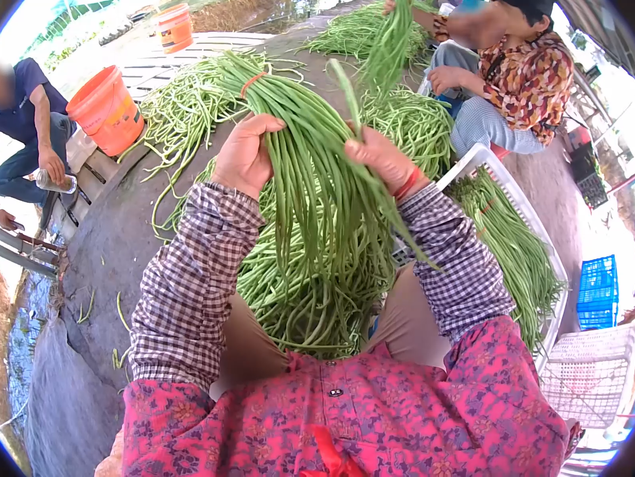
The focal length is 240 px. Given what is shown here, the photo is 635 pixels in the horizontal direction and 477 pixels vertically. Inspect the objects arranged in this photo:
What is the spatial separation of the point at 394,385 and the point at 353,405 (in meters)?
0.061

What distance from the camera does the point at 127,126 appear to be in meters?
0.753

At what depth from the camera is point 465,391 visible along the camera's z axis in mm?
155

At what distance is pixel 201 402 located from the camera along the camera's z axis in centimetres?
16.1

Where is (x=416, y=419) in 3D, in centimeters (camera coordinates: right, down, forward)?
(9.0, 16.2, 16.1)

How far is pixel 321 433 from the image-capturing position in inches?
5.59

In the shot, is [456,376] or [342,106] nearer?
[456,376]

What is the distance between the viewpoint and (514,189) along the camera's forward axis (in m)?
0.566

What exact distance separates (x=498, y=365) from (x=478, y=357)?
0.095 ft

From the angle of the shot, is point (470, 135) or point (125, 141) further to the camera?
point (125, 141)

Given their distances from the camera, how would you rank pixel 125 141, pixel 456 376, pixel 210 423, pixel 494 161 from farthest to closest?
pixel 125 141 → pixel 494 161 → pixel 456 376 → pixel 210 423

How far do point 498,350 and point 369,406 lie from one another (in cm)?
14.3

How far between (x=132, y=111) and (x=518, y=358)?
1399mm

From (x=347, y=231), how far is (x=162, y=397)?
295 millimetres

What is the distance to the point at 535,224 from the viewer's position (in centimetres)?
55.1

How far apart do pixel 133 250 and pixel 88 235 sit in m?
0.344

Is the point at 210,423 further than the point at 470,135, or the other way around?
the point at 470,135

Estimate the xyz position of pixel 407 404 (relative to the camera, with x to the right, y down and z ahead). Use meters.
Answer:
(0.088, 0.161, 0.185)

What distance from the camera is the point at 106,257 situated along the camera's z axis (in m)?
0.636

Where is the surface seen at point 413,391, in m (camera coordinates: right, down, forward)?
(0.102, 0.161, 0.206)

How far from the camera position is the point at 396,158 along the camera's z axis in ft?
0.859

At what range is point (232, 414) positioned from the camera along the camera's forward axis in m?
0.189

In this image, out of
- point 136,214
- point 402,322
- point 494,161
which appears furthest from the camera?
point 136,214
